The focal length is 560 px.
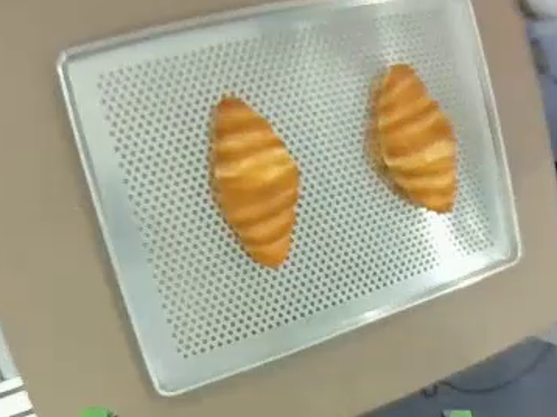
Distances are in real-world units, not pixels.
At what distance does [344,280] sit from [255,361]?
0.112 m

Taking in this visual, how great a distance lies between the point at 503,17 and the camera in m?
0.572

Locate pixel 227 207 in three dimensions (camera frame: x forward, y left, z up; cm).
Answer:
(46.1, 4.1, 0.1)

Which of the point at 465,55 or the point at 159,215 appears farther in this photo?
the point at 465,55

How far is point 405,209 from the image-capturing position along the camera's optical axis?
541 mm

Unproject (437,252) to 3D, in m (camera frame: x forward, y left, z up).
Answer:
(0.556, -0.161, -0.043)

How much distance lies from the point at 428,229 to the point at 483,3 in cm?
25.7

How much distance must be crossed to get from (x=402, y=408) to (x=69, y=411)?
4.365ft

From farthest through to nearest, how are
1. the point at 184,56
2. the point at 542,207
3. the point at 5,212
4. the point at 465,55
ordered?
the point at 542,207
the point at 465,55
the point at 184,56
the point at 5,212

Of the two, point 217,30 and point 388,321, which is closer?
point 217,30

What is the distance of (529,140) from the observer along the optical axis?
1.929 feet

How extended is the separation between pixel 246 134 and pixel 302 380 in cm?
23.7

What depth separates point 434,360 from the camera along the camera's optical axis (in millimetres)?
564

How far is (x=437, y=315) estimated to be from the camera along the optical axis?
561 mm

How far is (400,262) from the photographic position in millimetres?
542

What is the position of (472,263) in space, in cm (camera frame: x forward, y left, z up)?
(56.9, -20.4, -5.6)

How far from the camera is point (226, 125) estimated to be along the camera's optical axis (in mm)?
456

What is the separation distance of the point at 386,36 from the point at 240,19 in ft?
0.476

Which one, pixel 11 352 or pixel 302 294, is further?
pixel 302 294

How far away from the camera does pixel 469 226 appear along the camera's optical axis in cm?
56.6

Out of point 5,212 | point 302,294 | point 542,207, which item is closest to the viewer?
point 5,212

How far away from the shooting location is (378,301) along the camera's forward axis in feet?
1.759
